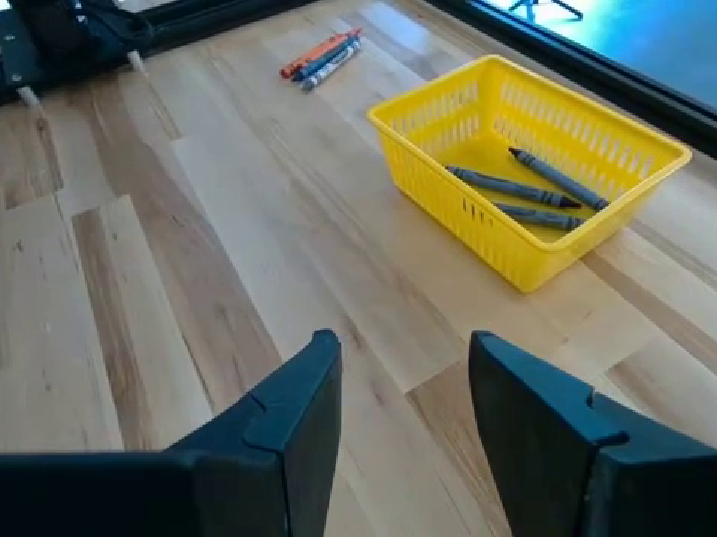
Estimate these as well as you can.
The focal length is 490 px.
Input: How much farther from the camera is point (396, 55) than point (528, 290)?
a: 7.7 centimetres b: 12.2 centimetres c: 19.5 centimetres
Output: c: 19.5 centimetres
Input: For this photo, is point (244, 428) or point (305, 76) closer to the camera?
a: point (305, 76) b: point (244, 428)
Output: b: point (244, 428)
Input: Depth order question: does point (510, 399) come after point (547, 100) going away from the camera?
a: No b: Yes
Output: a: No
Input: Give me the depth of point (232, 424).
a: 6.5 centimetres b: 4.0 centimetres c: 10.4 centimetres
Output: a: 6.5 centimetres
